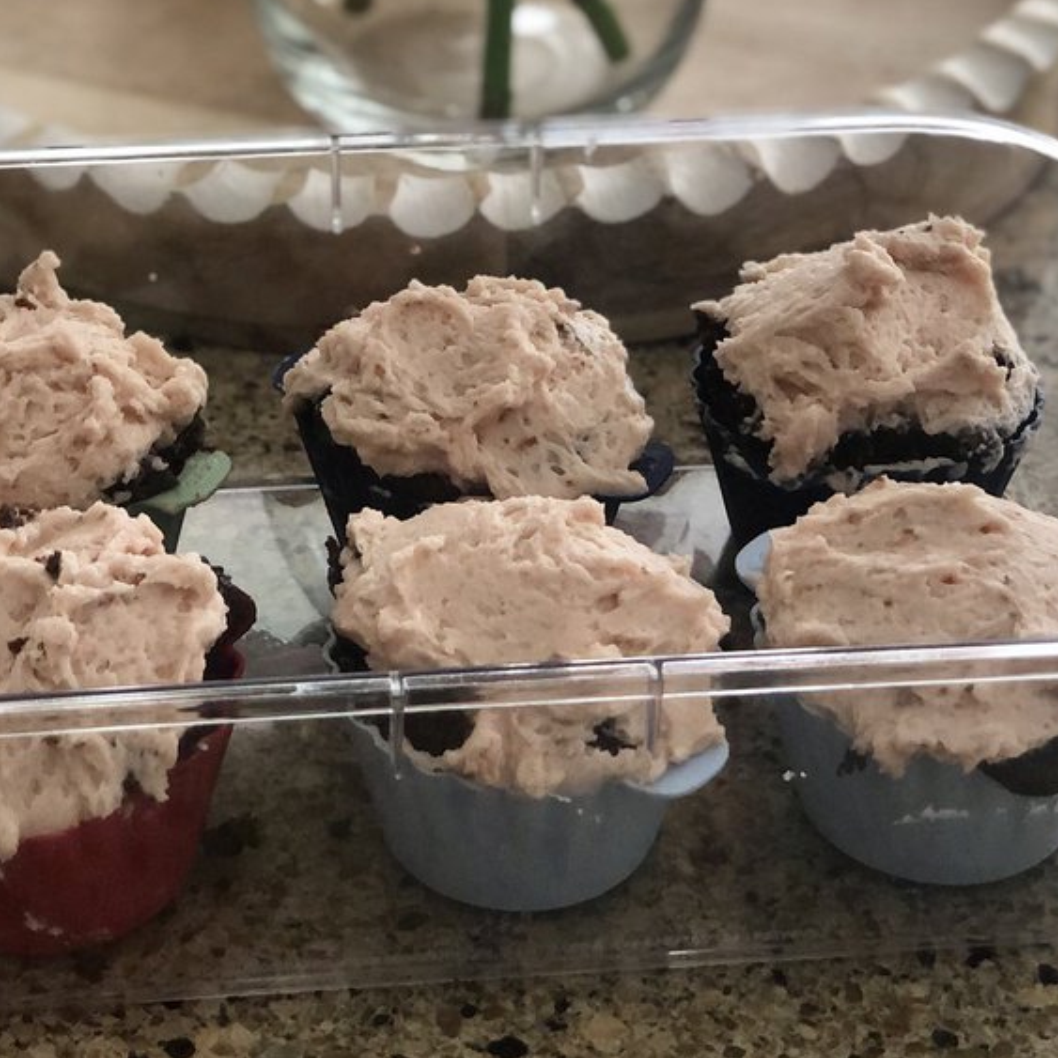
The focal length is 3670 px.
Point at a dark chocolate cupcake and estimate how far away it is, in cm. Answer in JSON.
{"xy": [951, 731], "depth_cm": 63.3}
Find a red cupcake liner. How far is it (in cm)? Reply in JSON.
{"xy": [61, 861], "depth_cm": 63.0}
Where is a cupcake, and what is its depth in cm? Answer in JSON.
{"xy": [49, 788], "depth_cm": 62.2}
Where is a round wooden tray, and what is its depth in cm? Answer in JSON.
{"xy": [147, 15], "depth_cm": 96.0}
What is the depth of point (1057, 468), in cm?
71.2
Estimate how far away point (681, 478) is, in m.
0.722
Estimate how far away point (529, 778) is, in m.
0.625
